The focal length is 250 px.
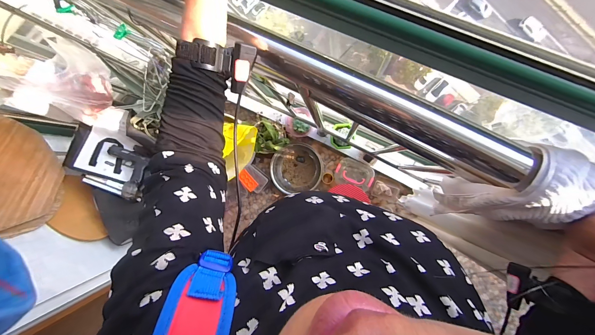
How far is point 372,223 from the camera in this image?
0.32 m

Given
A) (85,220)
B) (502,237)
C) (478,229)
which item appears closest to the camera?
(502,237)

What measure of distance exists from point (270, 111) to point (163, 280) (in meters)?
1.22

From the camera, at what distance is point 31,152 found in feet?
3.38

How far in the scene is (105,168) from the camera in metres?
1.13

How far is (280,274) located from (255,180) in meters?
1.16

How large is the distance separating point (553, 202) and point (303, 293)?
1.205 feet

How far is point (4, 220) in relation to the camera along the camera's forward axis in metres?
0.84

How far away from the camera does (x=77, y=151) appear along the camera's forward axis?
3.623ft

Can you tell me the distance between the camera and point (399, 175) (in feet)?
4.71

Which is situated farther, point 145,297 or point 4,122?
point 4,122

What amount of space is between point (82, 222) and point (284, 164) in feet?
3.19

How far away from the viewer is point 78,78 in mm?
959

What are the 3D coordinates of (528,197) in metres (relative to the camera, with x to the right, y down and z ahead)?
(0.327, 0.043, 0.355)

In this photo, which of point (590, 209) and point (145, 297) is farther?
point (590, 209)

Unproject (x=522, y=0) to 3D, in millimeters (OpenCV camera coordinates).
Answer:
(402, -298, 448)

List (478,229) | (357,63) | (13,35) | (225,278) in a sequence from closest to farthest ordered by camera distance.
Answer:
(225,278) → (478,229) → (357,63) → (13,35)

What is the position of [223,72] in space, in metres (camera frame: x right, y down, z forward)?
(-0.105, -0.135, 0.354)

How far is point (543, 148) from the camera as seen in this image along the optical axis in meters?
0.36

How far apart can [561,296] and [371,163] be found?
0.90m

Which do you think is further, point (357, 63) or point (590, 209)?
point (357, 63)

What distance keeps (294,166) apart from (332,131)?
36.9cm

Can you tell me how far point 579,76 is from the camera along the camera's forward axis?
0.28 m
